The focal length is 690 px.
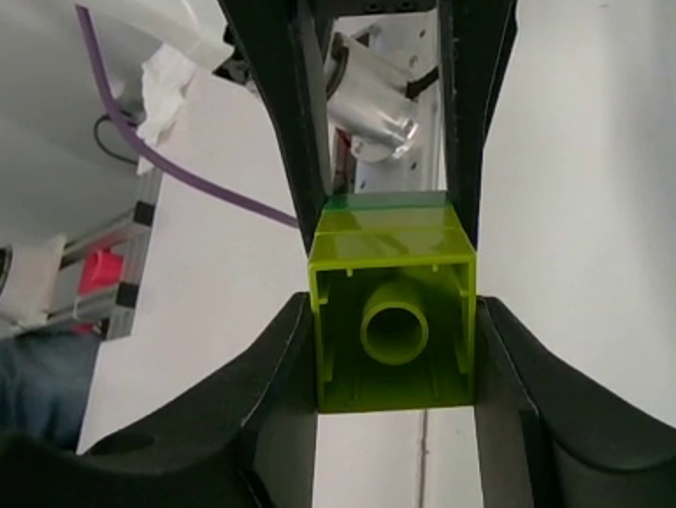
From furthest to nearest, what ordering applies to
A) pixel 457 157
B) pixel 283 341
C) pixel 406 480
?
1. pixel 406 480
2. pixel 457 157
3. pixel 283 341

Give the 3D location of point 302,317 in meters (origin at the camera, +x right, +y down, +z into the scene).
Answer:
(-0.006, 0.011, 0.129)

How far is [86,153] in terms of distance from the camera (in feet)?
5.495

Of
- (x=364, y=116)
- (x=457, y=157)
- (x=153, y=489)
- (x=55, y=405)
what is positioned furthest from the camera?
(x=55, y=405)

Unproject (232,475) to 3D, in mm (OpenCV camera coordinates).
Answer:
(-10, 21, 68)

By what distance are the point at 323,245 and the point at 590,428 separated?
0.241ft

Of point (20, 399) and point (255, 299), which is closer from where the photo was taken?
point (255, 299)

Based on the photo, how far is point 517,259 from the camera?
0.429 metres

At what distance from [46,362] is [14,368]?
5.7 cm

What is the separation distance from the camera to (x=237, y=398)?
9.2 cm

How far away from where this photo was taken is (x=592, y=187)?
0.395m

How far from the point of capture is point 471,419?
429 mm

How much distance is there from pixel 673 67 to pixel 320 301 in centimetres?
32.7

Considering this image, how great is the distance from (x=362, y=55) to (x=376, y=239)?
0.400m

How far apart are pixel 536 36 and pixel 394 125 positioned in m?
0.126

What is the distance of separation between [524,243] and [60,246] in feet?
2.978

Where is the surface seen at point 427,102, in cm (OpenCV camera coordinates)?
(6.9, -11.7, 52.5)

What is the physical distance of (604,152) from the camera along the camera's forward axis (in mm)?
394

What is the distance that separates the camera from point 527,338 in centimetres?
11.2

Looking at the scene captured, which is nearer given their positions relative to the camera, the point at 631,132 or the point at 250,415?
the point at 250,415

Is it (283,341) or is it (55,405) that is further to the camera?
(55,405)

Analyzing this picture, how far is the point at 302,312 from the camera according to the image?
0.435 feet

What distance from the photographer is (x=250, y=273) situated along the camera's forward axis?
686mm
